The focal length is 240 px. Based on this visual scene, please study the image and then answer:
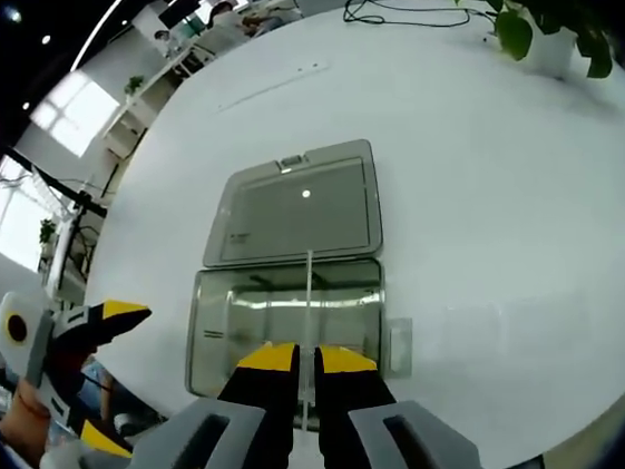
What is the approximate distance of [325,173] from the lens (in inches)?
8.69

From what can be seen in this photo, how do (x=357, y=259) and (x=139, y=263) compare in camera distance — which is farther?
(x=139, y=263)

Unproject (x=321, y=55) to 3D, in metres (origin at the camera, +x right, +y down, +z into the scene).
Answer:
(0.021, -0.382, 0.395)

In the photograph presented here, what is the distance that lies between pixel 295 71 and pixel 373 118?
9.94 inches

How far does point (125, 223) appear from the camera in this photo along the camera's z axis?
43.8 centimetres

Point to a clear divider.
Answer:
(310, 302)

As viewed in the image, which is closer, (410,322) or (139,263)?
(410,322)

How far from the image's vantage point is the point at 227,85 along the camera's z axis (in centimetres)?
51.7

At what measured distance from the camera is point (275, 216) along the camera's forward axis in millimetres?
219

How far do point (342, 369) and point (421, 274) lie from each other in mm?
118

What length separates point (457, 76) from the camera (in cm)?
23.9

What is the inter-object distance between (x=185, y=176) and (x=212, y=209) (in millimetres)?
141

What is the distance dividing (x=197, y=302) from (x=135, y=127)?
4.91 m

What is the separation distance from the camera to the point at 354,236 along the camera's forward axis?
17.6 cm

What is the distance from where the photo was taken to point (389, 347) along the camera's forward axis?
0.395 feet

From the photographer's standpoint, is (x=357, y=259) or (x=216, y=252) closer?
(x=357, y=259)

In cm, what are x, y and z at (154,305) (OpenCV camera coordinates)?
(-23.1, 10.3, 27.7)

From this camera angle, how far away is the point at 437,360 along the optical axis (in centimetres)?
13.9
